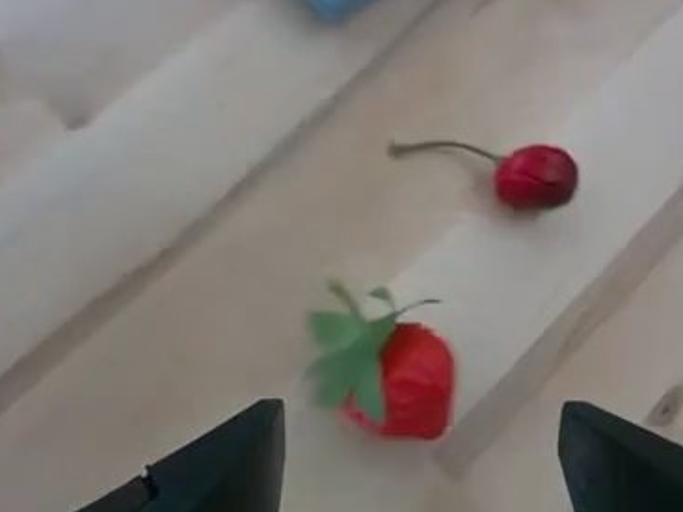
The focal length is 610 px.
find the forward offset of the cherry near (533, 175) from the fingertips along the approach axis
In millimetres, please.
83 millimetres
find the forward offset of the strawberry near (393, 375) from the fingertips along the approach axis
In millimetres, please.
40 millimetres
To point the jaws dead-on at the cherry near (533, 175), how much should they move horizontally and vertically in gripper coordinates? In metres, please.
Right by 0.037 metres and up by 0.036 metres
